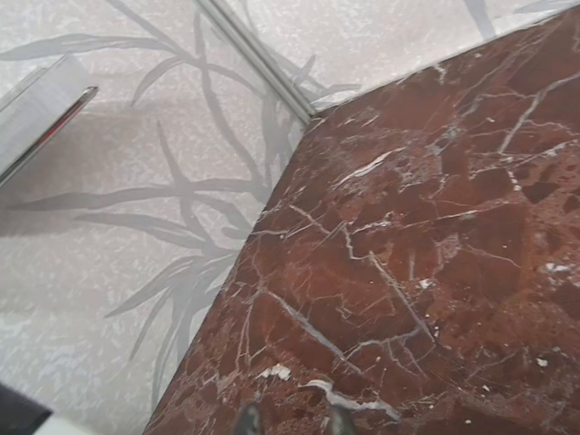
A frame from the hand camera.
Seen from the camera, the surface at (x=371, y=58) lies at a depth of 735 mm.
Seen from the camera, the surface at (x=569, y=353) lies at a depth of 297 mm.
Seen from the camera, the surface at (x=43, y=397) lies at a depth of 597 mm.
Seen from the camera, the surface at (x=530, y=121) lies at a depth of 441 mm.
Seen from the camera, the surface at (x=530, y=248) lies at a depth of 360 mm.
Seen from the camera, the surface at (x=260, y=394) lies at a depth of 485 mm.
